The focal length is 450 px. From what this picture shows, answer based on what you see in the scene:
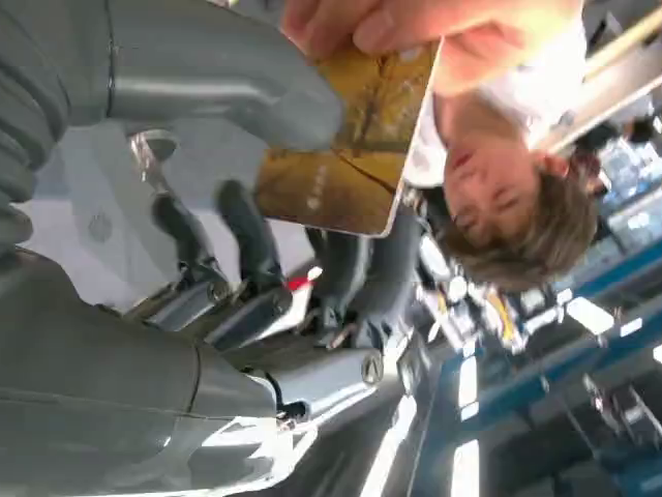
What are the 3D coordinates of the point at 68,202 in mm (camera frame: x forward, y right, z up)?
(1450, -845, 149)

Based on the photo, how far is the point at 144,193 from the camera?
1483mm

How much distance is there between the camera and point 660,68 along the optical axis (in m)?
2.425

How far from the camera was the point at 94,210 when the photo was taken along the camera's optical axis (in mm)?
1404

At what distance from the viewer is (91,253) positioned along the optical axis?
1.413m

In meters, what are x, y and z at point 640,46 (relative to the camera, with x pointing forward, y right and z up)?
(2.470, 1.745, 1.140)

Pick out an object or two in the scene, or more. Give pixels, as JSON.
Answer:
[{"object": "card", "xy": [350, 145]}]

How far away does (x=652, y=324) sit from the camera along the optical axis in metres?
3.310

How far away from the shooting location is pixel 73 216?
144.4 centimetres

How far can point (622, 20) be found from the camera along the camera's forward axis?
92.23 inches

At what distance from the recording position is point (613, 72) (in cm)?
252.1
